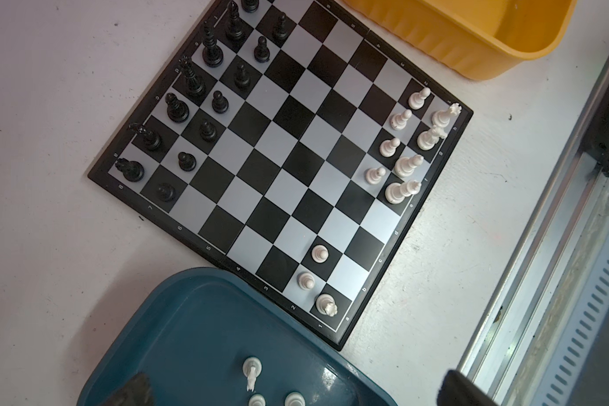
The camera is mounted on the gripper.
Query: Does the left side of the frame lie nearer to the yellow tray @ (488, 17) than the right side does?
a) yes b) no
Result: b) no
Query: If you stood beside the camera facing the same way as the lens, which side is the yellow tray @ (488, 17) on, left or right?
a) left b) right
Result: b) right
